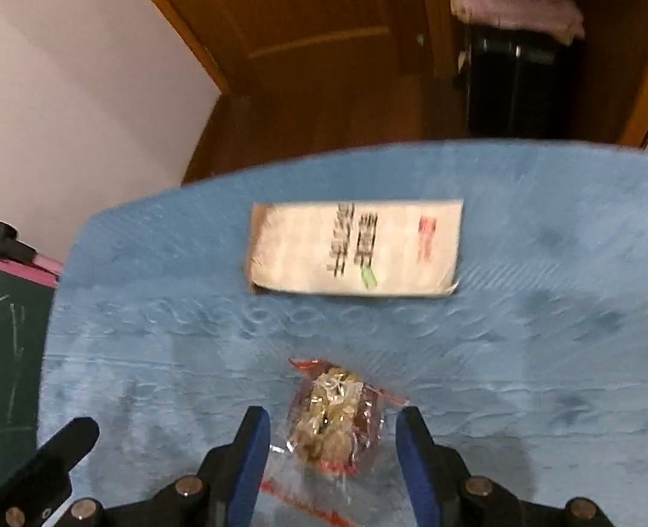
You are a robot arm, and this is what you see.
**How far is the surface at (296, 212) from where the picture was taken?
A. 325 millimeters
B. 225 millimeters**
B

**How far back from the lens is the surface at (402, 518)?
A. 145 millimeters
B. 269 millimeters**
A

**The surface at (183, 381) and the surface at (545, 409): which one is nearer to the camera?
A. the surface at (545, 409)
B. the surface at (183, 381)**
A

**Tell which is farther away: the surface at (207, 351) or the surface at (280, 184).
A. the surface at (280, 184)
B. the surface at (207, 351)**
A

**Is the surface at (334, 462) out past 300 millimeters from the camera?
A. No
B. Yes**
A

